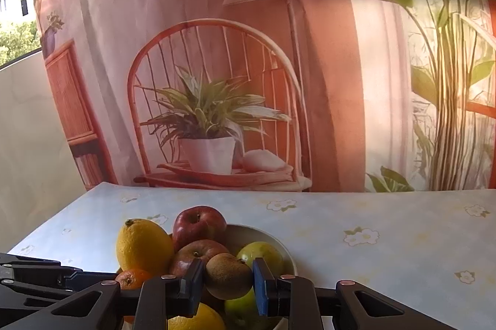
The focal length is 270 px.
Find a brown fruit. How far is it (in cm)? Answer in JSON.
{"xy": [227, 276], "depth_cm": 12.5}
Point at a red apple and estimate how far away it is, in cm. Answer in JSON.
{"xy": [197, 223], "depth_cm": 28.3}
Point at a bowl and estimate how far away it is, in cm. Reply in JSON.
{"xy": [237, 236], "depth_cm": 31.8}
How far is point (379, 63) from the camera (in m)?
0.367
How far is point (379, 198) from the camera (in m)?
0.361
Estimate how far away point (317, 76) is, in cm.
42.2
